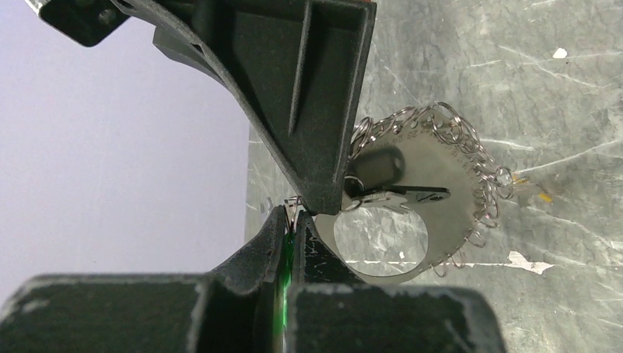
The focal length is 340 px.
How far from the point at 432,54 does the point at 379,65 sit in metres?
0.09

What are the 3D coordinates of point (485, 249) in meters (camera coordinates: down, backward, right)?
(0.068, -0.308, 0.160)

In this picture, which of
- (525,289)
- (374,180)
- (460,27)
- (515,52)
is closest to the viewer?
(374,180)

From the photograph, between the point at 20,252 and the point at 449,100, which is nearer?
the point at 449,100

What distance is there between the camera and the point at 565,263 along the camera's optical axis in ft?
0.84

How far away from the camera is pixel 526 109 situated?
29.4cm

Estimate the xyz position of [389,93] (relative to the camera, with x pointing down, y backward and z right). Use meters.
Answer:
(-0.108, -0.439, 0.102)

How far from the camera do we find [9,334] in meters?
0.03

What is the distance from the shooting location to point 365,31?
4.69 inches

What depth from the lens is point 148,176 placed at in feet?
2.20

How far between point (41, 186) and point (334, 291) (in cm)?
70.9

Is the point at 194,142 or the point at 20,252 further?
the point at 194,142

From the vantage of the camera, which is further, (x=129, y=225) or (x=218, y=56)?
(x=129, y=225)

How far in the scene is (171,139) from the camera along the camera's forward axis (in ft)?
2.33

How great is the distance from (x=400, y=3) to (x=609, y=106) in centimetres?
28.2

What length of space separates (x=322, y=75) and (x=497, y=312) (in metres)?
0.28

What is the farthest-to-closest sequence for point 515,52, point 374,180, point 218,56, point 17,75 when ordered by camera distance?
1. point 17,75
2. point 515,52
3. point 374,180
4. point 218,56

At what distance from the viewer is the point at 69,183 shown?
0.59 meters

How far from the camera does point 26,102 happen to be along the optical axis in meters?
0.58

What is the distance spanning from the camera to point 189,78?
0.76 meters

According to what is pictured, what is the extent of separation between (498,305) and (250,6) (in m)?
0.31

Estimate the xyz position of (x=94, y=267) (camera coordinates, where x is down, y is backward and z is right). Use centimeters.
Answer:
(16.3, -59.1, -38.7)

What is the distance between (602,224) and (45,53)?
32.65 inches
